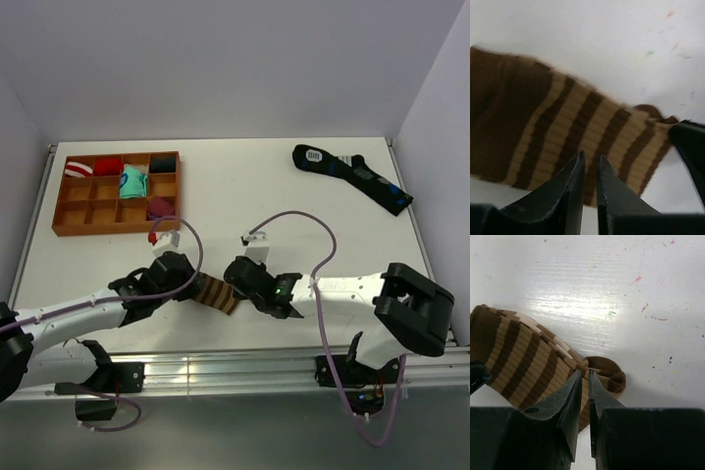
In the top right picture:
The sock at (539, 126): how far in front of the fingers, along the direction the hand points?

~2.5 cm

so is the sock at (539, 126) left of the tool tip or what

yes

